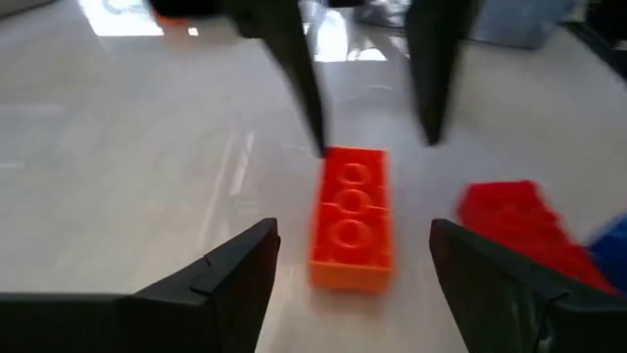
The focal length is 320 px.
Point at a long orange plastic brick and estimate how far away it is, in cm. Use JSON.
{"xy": [351, 259], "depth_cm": 11.4}
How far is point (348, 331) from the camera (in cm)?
11.9
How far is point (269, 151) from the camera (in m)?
0.186
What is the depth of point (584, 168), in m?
0.176
